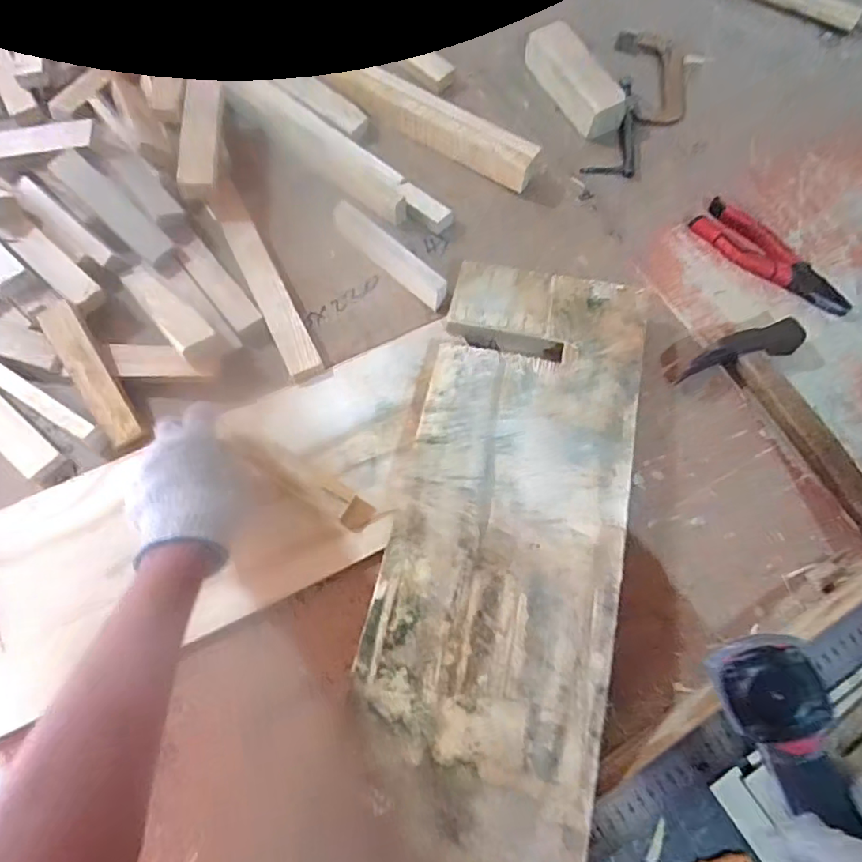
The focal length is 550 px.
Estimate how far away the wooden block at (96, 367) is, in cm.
55.4
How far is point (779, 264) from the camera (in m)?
0.62
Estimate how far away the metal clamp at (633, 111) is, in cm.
71.7
